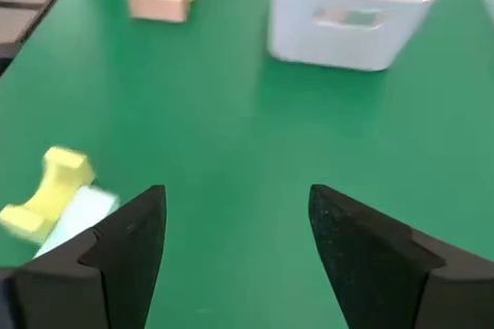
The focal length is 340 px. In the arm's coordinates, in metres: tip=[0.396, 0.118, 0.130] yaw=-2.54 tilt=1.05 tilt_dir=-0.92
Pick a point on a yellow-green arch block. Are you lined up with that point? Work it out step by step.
Yellow-green arch block: pixel (51, 190)
Spot straight below the gripper: (235, 306)
Gap right in the image ≈ -0.124 m
Gap up in the image ≈ 0.069 m
Image right, in the arm's axes = (cos(yaw), sin(yaw)) = (cos(-2.54), sin(-2.54)) = (-0.824, -0.566)
Image up, in the arm's axes = (-sin(yaw), cos(yaw)) = (0.566, -0.824)
Move = gap right × image right + gap up × image up = -0.124 × (-0.824, -0.566) + 0.069 × (0.566, -0.824) = (0.141, 0.013) m
Goal = tip + move = (0.396, 0.118) + (0.141, 0.013) = (0.537, 0.131) m
Length of the move = √(0.141² + 0.013²) = 0.142 m
Lined up (within 0.02 m)? 0.142 ≥ 0.02, so no
